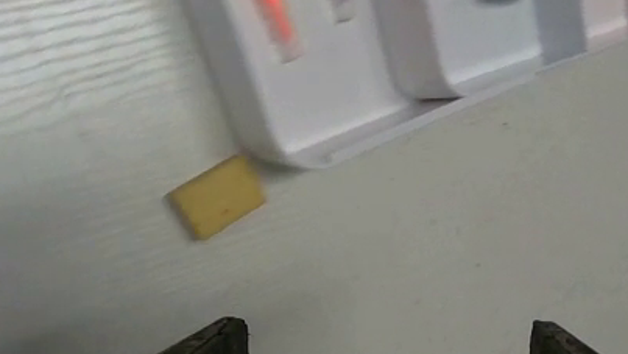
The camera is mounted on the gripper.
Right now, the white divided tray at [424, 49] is 0.16 metres from the gripper tips.
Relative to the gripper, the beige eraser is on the left.
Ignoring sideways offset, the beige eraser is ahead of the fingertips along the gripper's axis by 0.10 metres.
